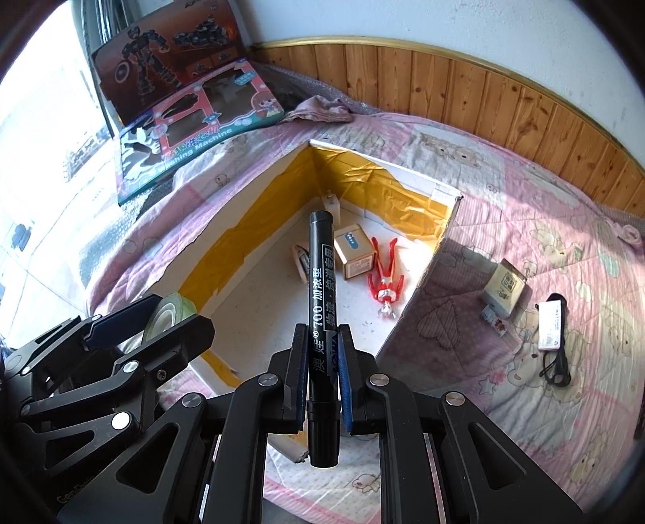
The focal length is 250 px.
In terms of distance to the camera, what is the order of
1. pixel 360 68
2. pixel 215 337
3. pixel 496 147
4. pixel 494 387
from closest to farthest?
pixel 494 387 → pixel 215 337 → pixel 496 147 → pixel 360 68

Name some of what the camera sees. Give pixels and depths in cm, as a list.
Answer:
- pen (321, 290): 12.2 cm

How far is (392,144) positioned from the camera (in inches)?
19.83

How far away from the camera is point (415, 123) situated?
54.0 centimetres

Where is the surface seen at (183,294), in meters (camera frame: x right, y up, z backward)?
(-0.167, -0.034, -0.271)

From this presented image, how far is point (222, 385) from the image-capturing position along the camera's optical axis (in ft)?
0.58

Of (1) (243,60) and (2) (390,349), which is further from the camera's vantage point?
(1) (243,60)

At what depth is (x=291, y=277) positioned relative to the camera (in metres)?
0.35

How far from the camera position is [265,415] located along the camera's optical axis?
66mm

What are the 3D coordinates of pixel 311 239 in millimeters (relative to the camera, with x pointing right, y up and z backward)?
(-5, 15, -138)

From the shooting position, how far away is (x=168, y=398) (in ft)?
0.87

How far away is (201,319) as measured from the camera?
0.351 feet

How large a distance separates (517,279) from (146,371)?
1.344ft

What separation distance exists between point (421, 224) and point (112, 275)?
1.870ft

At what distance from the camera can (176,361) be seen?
8.7 centimetres

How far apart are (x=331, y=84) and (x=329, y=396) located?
0.77 metres

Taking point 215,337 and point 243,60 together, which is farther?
point 243,60

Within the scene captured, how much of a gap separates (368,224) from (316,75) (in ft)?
1.78
